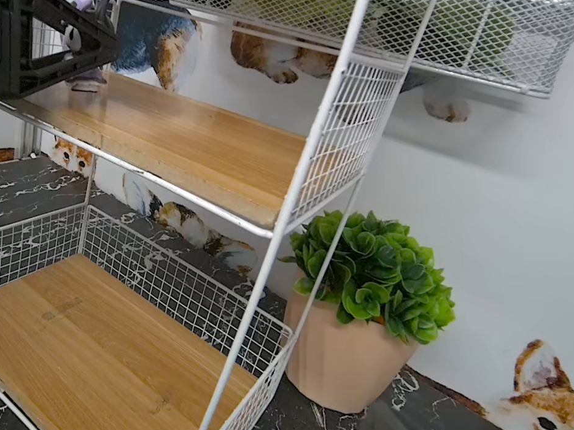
The distance between the lens and the point at (203, 395) is forty centimetres.
The distance between the lens and the point at (161, 367) is forty-one centimetres.
The distance between the lens and the point at (485, 363) is fifty-eight centimetres.
The distance between the lens and the point at (95, 312) is forty-three centimetres.
The distance between the lens and the point at (482, 108) is fifty-two centimetres.
The distance between the lens and the point at (468, 239) is fifty-six centimetres.
